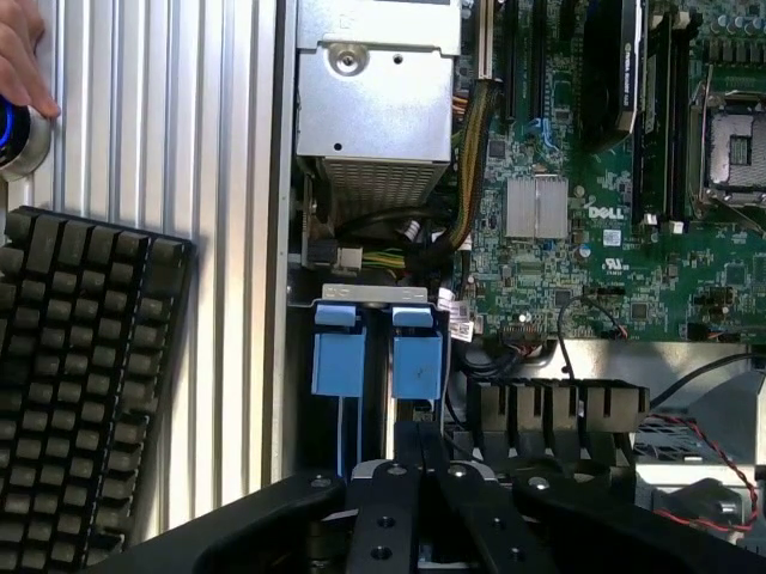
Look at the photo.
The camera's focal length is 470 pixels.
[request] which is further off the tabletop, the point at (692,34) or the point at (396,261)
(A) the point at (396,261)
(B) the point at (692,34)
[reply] (A)
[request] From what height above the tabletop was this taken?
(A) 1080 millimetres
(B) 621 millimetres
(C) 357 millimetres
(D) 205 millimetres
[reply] (C)
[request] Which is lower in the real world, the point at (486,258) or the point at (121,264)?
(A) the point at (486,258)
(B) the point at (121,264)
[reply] (A)
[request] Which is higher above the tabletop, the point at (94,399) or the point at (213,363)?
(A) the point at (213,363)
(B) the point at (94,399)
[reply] (B)
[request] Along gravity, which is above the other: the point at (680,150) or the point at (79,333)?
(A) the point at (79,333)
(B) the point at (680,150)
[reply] (A)
